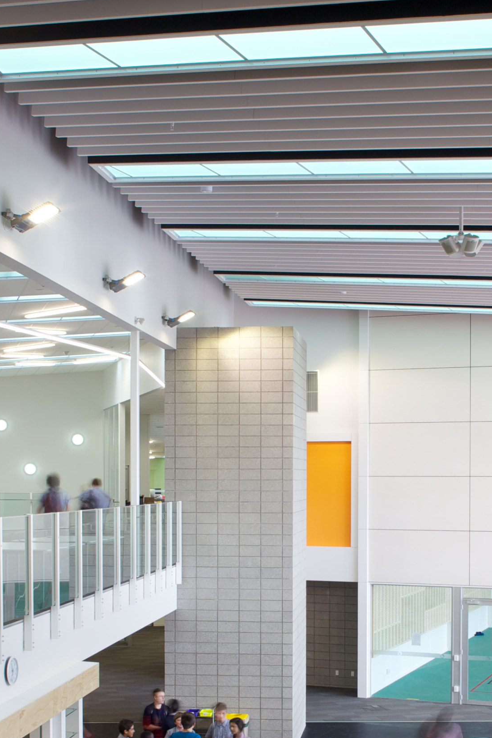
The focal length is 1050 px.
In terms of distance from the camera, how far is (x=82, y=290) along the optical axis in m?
11.3

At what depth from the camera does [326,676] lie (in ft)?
64.1

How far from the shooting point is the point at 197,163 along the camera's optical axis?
10262 millimetres

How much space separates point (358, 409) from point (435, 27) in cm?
1219

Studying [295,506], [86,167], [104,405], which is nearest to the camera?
[86,167]

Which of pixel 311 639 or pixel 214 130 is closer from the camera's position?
pixel 214 130

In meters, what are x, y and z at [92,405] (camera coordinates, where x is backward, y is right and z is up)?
(-25.39, -3.66, -0.92)

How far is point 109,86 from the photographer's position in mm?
8556

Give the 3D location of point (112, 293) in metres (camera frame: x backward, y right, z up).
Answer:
(-12.27, -1.51, 0.83)

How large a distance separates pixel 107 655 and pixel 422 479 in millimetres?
9893

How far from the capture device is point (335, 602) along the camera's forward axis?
1957cm

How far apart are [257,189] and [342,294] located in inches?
242

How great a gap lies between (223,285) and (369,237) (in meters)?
4.93

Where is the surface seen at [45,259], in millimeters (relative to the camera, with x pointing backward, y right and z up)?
(-10242, -1886, 1000)

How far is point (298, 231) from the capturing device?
42.6ft

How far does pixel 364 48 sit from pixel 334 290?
9505 millimetres

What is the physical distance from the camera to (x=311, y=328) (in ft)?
63.7

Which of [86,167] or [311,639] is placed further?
[311,639]

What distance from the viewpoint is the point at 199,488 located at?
15878 millimetres

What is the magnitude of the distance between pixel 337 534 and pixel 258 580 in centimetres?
368

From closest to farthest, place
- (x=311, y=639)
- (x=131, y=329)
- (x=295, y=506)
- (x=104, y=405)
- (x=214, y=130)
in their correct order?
(x=214, y=130) → (x=131, y=329) → (x=295, y=506) → (x=311, y=639) → (x=104, y=405)

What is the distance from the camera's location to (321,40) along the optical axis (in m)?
7.34

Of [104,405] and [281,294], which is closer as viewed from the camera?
[281,294]
